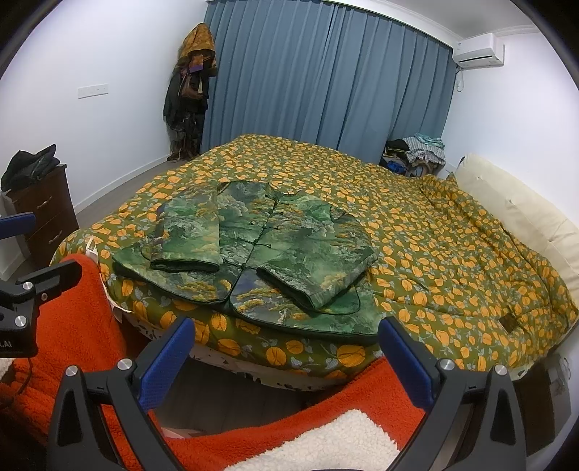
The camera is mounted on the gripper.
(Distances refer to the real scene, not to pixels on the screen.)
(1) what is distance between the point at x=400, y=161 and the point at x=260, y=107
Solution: about 1.76 m
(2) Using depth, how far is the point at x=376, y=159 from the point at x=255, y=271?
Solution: about 2.42 m
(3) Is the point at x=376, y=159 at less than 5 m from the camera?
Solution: yep
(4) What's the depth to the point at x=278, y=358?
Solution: about 0.36 m
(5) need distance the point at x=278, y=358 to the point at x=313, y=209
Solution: about 0.50 m
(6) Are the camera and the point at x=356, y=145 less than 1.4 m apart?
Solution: nope
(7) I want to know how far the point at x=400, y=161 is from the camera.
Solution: about 2.20 m
